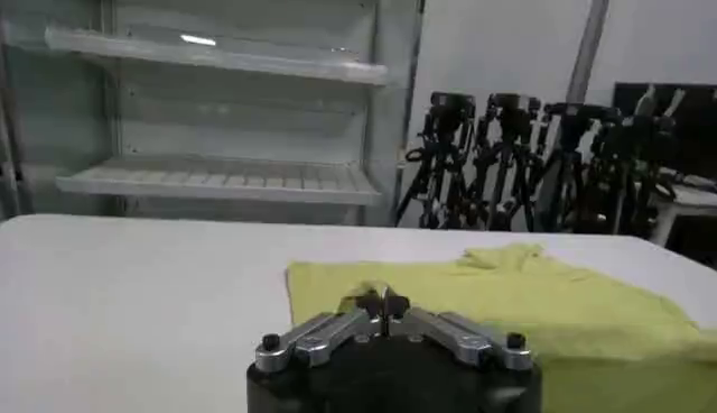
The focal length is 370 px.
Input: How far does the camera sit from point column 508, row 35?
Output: 1.685 m
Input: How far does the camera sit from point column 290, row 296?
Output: 0.435 m
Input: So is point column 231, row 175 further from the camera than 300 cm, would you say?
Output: no
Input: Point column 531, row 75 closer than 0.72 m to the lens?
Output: no
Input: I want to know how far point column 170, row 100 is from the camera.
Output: 1.308 m
